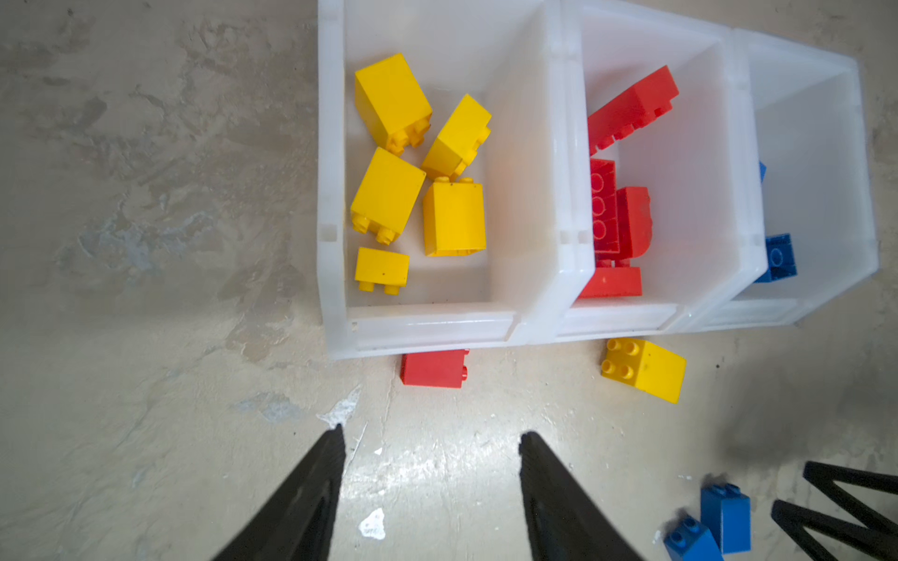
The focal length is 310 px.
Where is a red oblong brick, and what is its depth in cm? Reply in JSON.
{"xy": [433, 370], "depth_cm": 19.5}
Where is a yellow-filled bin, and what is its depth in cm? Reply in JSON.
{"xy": [333, 146], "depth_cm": 13.3}
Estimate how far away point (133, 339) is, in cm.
17.3
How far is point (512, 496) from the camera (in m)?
0.217
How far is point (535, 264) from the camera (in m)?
0.167
